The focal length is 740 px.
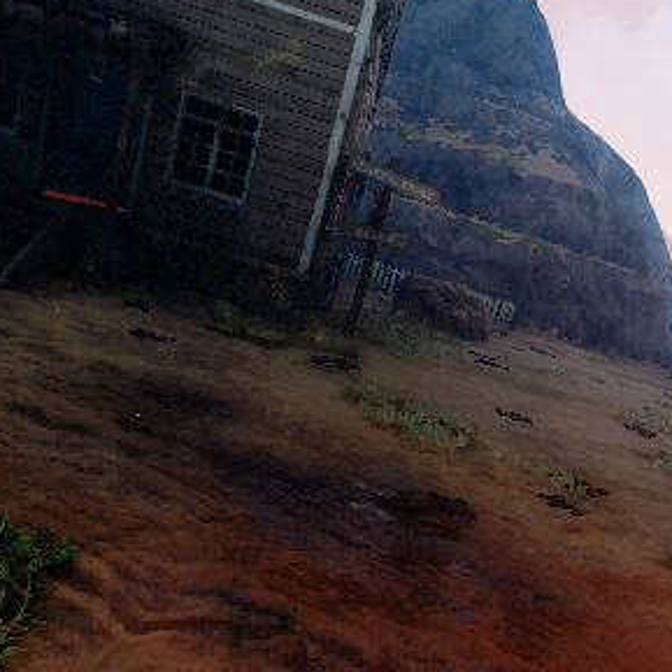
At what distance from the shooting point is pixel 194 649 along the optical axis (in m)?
3.33

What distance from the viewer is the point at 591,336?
30195 millimetres

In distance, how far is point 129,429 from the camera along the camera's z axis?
6.06m

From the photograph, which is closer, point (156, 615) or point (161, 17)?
point (156, 615)

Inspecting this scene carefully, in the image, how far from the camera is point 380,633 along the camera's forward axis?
388 centimetres

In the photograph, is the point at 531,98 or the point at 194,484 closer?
the point at 194,484

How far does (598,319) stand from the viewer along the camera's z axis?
31275 millimetres

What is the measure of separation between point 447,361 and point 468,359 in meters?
1.21

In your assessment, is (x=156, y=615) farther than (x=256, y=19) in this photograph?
No

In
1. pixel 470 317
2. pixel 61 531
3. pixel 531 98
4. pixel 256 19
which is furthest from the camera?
pixel 531 98

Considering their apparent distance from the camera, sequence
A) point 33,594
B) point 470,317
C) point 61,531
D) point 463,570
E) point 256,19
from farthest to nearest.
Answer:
point 470,317 → point 256,19 → point 463,570 → point 61,531 → point 33,594

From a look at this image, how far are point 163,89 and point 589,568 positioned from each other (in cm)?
1094

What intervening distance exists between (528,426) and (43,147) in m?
9.43

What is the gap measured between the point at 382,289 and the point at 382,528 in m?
22.7

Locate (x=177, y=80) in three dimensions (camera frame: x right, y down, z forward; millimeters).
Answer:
(-2588, -4142, 13487)

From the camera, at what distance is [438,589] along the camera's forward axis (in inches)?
183

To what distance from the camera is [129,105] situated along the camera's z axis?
11.7 m

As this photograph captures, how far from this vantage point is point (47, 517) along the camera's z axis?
423 cm

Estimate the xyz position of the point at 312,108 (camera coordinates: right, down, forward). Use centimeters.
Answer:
(-33, -372, 1337)

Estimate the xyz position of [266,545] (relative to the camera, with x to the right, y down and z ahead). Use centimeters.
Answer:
(-44, 135, 462)

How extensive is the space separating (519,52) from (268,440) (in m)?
52.9

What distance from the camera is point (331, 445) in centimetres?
725

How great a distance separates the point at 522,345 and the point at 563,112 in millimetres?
31002
